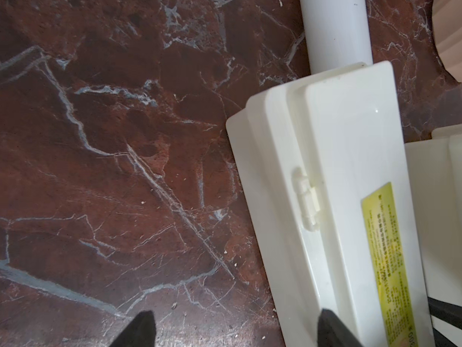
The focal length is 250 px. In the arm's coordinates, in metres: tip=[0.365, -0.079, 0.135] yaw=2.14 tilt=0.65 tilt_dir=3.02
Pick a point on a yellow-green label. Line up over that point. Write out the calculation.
Yellow-green label: pixel (377, 204)
Where the gripper would land: (168, 249)
Error right in the image ≈ 0.110 m
Error up in the image ≈ 0.038 m
Image right, in the arm's axes = (cos(yaw), sin(yaw)) = (cos(2.14), sin(2.14)) = (-0.539, 0.842)
Image up, in the arm's axes = (-sin(yaw), cos(yaw)) = (-0.842, -0.539)
Move = error right · image right + error up · image up = 0.110 · (-0.539, 0.842) + 0.038 · (-0.842, -0.539) = (-0.091, 0.072) m
Target = tip + move = (0.365, -0.079) + (-0.091, 0.072) = (0.274, -0.007) m
Length of the move = √((-0.091)² + 0.072²) = 0.116 m
Lined up before the move (within 0.02 m)? 0.116 ≥ 0.02, so no
